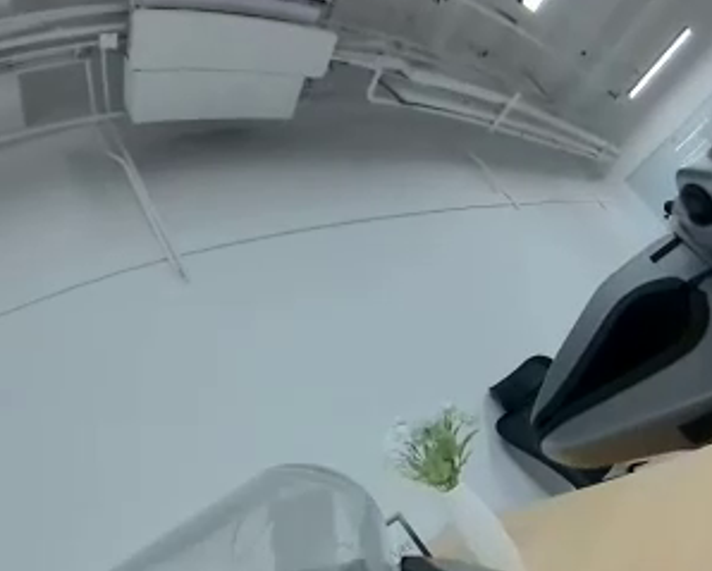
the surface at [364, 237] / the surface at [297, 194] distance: 38 centimetres
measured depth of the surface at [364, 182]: 204 centimetres
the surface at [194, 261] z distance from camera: 131 centimetres
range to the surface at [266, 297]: 132 centimetres
